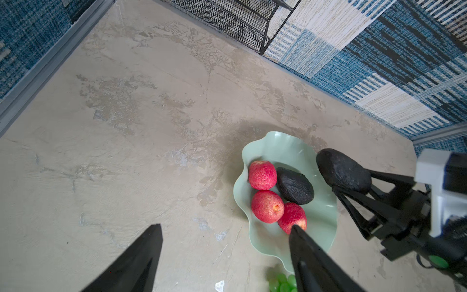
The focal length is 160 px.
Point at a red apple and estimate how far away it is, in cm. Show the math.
Pixel: (266, 202)
Edges: (256, 217), (278, 195)
Size in the image = sqrt((278 - 256)^2 + (217 - 195)^2) = 31 px
Physical size ≈ 5.4 cm
Distance from the camera = focal length * physical size / size in the image = 160 * 5.4 / 31 = 27.9 cm
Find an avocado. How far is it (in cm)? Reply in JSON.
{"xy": [294, 186], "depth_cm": 32.6}
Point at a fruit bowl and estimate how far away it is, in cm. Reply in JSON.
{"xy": [281, 148], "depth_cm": 35.8}
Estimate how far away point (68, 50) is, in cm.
31.6
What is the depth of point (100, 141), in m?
0.280
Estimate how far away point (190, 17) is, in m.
0.455
